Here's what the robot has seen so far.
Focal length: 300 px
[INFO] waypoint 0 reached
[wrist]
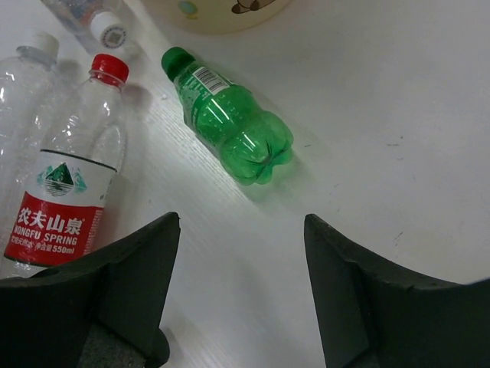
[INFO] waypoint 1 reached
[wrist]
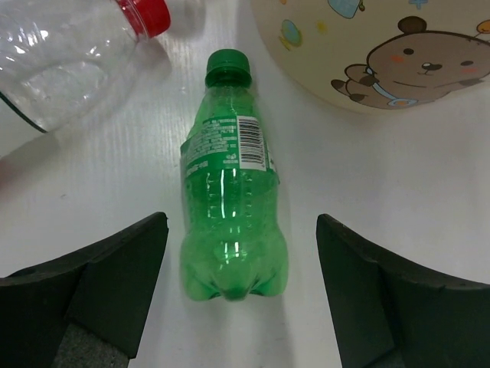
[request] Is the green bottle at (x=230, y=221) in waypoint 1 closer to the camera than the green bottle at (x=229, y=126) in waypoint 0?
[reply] Yes
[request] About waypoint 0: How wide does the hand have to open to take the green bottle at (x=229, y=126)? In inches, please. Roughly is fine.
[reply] 2
